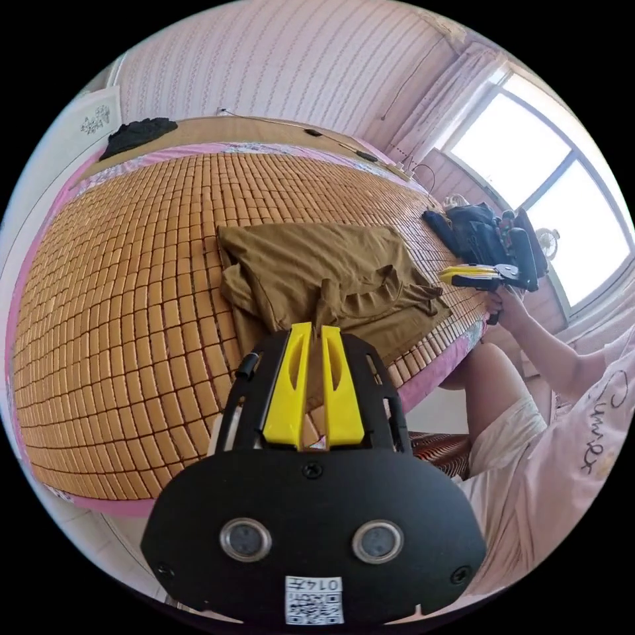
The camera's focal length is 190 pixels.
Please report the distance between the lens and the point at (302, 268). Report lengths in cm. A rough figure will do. approximately 30 centimetres
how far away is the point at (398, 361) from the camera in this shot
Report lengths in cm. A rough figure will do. approximately 30 centimetres
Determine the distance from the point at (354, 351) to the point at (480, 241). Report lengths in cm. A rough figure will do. approximately 88 centimetres
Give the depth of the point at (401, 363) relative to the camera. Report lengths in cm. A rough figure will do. approximately 30 centimetres
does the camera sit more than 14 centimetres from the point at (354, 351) no
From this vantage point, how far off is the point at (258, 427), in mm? approximately 61 millimetres
